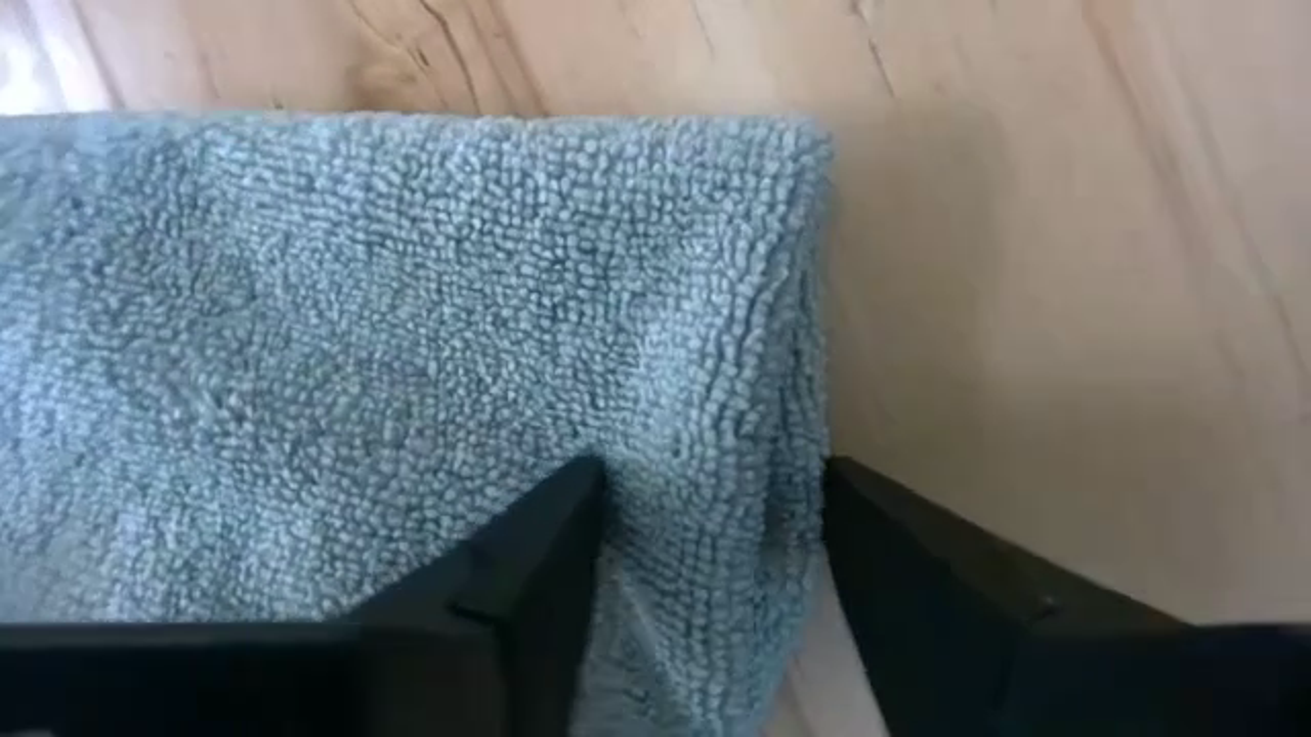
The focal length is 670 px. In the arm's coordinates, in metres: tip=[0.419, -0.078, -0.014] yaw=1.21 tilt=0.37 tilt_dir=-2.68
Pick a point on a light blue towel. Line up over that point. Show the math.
Light blue towel: at (353, 310)
Going straight down, the gripper lands at: (721, 489)
Error right in the image ≈ -0.060 m
Error up in the image ≈ 0.030 m
Image right, in the arm's axes = (cos(yaw), sin(yaw)) = (cos(1.21), sin(1.21)) = (0.353, 0.936)
Image up, in the arm's axes = (-sin(yaw), cos(yaw)) = (-0.936, 0.353)
Move = error right * image right + error up * image up = -0.060 * (0.353, 0.936) + 0.030 * (-0.936, 0.353) = (-0.049, -0.046) m
Goal = tip + move = (0.419, -0.078) + (-0.049, -0.046) = (0.370, -0.124) m
Distance to move = sqrt((-0.049)^2 + (-0.046)^2) = 0.067 m
Lined up already (within 0.02 m)? 0.067 >= 0.02, so no
